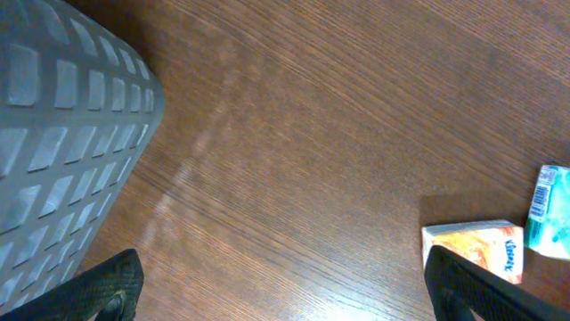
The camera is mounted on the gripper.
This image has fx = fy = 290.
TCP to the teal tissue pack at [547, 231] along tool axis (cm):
11.9
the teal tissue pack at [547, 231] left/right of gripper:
right
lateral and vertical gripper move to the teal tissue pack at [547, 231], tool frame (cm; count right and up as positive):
21.9, -8.6
